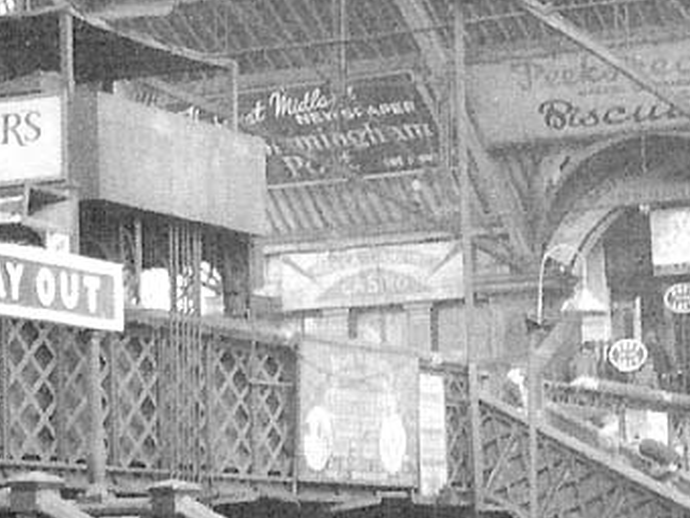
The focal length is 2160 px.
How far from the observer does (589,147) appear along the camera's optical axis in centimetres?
4470

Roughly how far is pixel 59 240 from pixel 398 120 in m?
22.9

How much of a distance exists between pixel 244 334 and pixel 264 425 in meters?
1.18

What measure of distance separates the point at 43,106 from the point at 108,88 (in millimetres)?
6820

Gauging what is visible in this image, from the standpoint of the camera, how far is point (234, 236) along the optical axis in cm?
2922

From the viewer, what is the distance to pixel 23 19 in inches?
996

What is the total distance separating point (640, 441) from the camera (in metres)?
33.7

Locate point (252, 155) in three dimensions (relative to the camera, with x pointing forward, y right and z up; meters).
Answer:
(29.29, -1.25, 1.40)

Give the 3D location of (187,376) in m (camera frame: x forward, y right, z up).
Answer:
(23.53, -1.71, -1.28)

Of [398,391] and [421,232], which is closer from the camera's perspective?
[398,391]

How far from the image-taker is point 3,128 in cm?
2326

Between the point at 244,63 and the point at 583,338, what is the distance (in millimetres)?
9055

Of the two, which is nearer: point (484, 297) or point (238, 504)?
point (238, 504)

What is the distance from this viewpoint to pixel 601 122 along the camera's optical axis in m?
44.2

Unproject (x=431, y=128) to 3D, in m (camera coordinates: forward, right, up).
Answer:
(45.05, 1.74, 2.66)

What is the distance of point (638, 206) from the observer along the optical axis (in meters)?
45.4

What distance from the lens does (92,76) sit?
2907 cm

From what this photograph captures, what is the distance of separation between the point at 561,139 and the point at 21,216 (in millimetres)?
23078

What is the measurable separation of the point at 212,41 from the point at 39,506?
98.5 feet

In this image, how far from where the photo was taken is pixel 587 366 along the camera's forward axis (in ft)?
146
